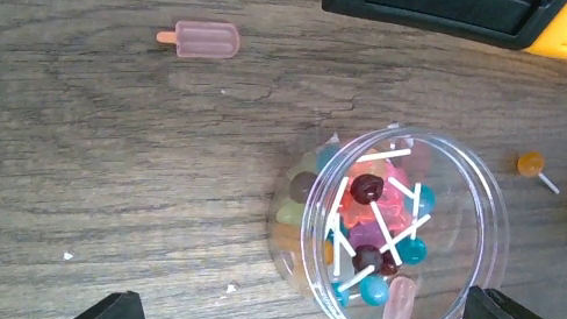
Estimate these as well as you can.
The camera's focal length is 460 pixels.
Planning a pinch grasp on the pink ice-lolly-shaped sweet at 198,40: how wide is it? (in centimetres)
1.6 cm
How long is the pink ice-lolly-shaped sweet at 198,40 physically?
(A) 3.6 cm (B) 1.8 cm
A
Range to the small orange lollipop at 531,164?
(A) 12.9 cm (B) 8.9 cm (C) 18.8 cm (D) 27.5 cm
D
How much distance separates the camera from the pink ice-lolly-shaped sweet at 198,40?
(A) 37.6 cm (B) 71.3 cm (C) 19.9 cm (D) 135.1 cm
C
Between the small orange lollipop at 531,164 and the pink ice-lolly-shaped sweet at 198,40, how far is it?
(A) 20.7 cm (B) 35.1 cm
A
